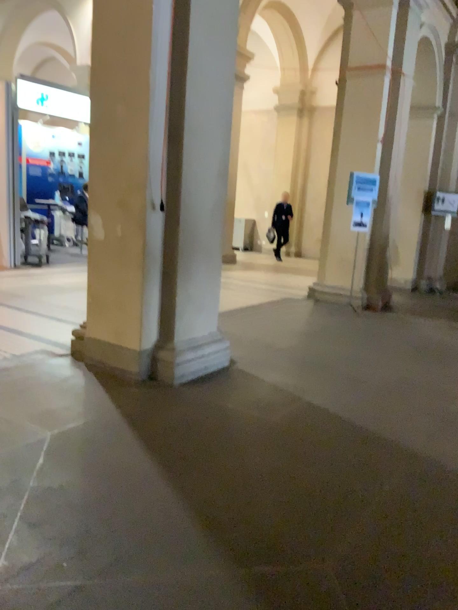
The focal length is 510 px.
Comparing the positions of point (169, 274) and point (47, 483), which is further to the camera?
point (169, 274)

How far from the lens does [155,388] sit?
3521 millimetres

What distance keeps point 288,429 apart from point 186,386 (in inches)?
36.4

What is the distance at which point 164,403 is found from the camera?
10.7ft

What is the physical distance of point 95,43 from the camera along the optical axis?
3473mm

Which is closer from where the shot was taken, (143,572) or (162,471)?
(143,572)

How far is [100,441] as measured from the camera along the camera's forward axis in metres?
2.69

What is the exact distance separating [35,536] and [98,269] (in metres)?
2.18

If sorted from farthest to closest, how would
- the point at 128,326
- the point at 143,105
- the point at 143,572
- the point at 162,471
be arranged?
1. the point at 128,326
2. the point at 143,105
3. the point at 162,471
4. the point at 143,572

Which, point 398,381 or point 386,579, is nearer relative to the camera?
point 386,579

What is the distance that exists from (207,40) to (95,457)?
2.76 m

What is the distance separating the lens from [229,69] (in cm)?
372

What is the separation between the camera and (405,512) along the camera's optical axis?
7.33ft

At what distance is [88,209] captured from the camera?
12.3 feet

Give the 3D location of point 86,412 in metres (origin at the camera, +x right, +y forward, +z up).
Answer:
(-0.86, 3.04, -0.65)

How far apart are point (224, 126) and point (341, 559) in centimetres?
287

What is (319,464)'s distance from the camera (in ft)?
8.52

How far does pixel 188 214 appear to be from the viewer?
11.9 ft

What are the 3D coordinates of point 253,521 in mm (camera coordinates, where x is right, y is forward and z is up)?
(93, 2084, -893)

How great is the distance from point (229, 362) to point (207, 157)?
163cm

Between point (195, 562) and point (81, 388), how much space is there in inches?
73.7

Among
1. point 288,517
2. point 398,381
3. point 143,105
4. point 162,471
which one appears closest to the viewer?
point 288,517

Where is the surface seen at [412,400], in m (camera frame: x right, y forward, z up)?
(1.30, 3.65, -0.69)
